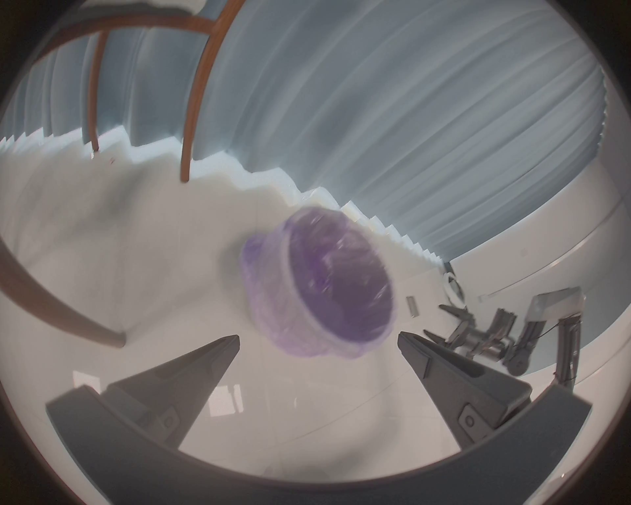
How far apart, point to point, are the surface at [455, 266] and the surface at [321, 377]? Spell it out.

One hundred ninety-seven centimetres.

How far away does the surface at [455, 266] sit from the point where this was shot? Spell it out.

One hundred fifty-eight centimetres.

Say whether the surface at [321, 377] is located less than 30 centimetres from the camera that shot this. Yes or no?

No.

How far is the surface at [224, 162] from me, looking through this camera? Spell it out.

Fifty centimetres.

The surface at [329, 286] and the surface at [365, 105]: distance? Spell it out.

Forty-nine centimetres.

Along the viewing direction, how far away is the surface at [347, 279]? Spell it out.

Thirty-five centimetres.

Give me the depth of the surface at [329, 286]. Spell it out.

Thirty-six centimetres.

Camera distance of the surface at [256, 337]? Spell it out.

Thirty-three centimetres.

